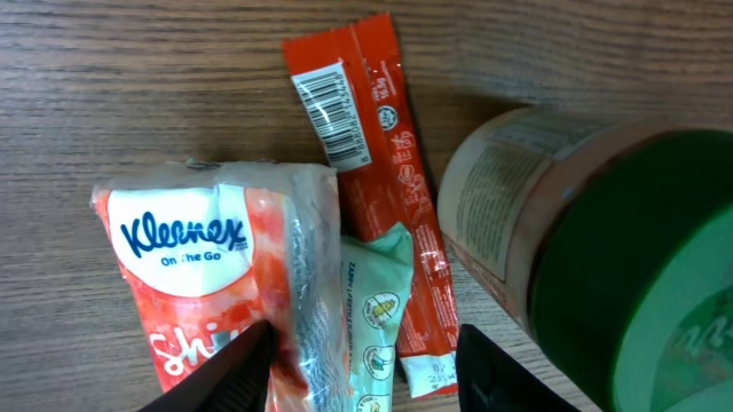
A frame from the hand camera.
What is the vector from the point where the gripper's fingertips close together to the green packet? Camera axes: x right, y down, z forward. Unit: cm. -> 0.4, -1.6, 2.7
